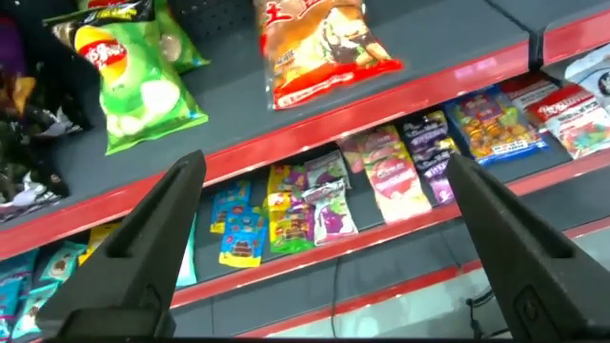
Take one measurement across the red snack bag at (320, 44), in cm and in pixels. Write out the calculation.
Actual size ≈ 14.7 cm
Edge pixels: (264, 55), (372, 35)
Size in pixels = √((372 − 264)² + (55 − 35)²) = 110 px
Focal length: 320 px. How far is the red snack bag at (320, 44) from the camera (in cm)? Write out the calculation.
Distance = focal length × actual size ÷ size in pixels = 320 × 14.7 ÷ 110 = 42.8 cm
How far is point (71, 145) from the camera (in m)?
0.538
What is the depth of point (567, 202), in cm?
105.1
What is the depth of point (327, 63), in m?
0.409
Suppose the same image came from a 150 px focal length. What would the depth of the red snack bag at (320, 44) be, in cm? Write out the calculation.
Distance = focal length × actual size ÷ size in pixels = 150 × 14.7 ÷ 110 = 20.0 cm
